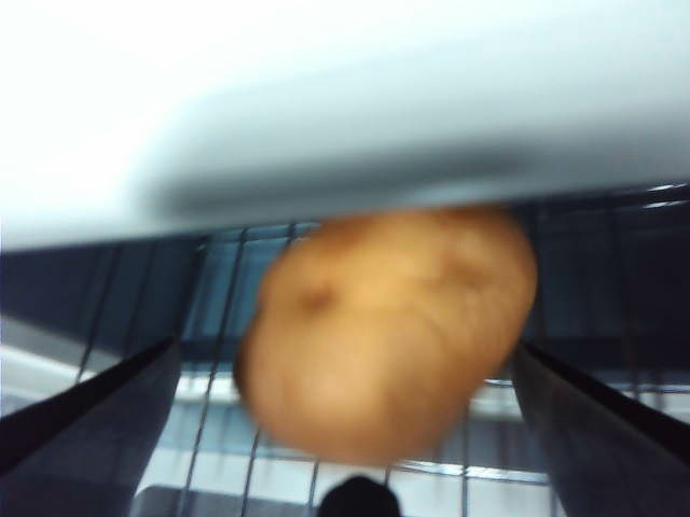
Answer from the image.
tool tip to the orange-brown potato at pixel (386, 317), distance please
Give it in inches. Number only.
1.3
